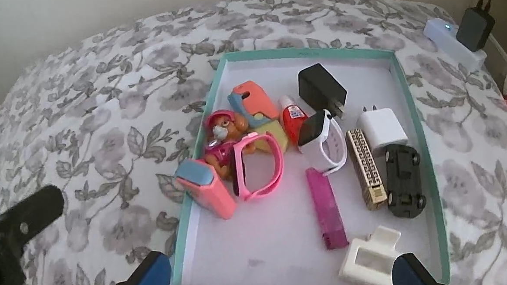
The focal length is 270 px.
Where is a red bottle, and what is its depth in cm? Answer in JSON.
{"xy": [292, 115], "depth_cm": 27.7}
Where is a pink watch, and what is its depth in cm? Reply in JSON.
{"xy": [241, 191], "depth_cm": 23.6}
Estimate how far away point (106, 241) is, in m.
0.252
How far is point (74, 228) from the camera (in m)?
0.262
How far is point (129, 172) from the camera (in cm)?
29.3
